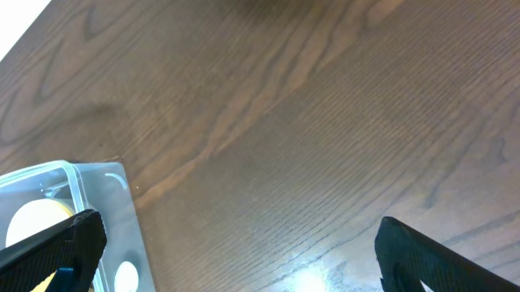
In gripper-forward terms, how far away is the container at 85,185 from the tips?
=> The container at 85,185: 18.1 cm.
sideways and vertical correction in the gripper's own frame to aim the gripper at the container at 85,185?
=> Move the gripper 16.3 cm to the left and 10.7 cm down.
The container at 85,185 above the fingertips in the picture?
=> Yes.
